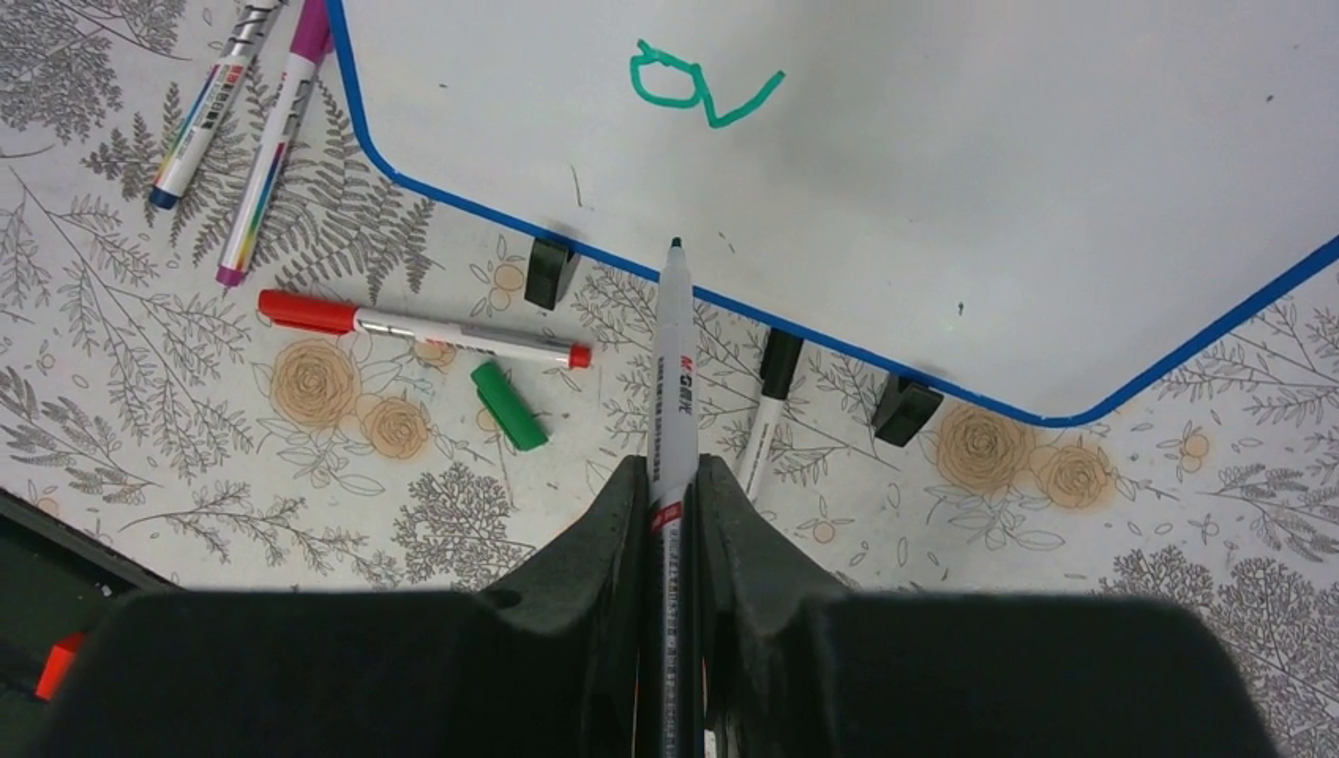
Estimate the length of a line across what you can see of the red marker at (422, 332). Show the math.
Real size ≈ 14.1 cm
Edges: (259, 305), (589, 361)
Apparent size = √((589 − 259)² + (361 − 305)²) = 335 px
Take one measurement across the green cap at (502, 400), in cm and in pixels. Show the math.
Real size ≈ 4.1 cm
Edges: (479, 366), (534, 447)
Apparent size = √((534 − 479)² + (447 − 366)²) = 98 px
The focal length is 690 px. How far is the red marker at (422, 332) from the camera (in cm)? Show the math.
Distance from the camera = focal length × real size ÷ apparent size = 690 × 14.1 ÷ 335 = 29.0 cm
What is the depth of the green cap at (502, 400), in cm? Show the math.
Distance from the camera = focal length × real size ÷ apparent size = 690 × 4.1 ÷ 98 = 28.9 cm
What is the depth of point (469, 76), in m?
0.216
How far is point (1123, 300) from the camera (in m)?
0.207
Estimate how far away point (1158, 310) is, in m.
0.205
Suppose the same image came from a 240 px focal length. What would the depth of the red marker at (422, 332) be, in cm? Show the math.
Distance from the camera = focal length × real size ÷ apparent size = 240 × 14.1 ÷ 335 = 10.1 cm
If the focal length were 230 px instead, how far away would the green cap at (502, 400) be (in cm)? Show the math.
Distance from the camera = focal length × real size ÷ apparent size = 230 × 4.1 ÷ 98 = 9.6 cm
